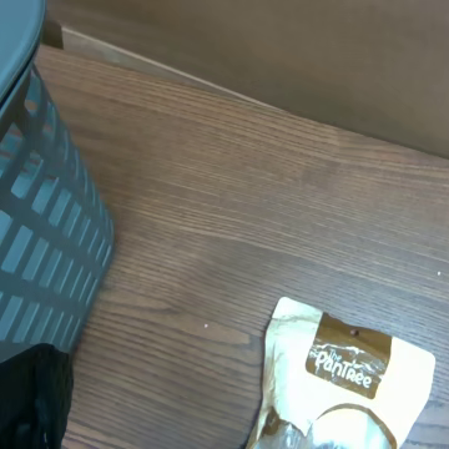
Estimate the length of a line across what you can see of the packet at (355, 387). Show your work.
Real size ≈ 14.9 cm
Edges: (263, 372), (427, 399)
Apparent size = √((427 - 263)² + (399 - 372)²) = 166 px
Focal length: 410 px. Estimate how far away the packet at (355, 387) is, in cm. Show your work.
Depth = focal length · real size / apparent size = 410 · 14.9 / 166 = 36.8 cm
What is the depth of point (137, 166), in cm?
45.2
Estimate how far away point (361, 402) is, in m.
0.35
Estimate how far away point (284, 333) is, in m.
0.38
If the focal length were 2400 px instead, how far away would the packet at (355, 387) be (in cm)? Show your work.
Depth = focal length · real size / apparent size = 2400 · 14.9 / 166 = 215.4 cm
